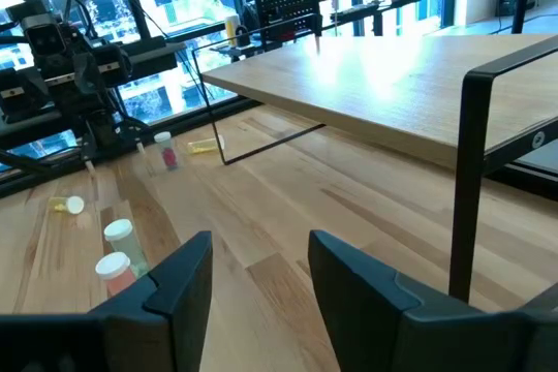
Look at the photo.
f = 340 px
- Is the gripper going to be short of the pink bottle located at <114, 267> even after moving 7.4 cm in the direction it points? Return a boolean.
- true
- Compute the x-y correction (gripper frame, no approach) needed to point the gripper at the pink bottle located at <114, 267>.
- 10.8 cm to the left and 10.0 cm down
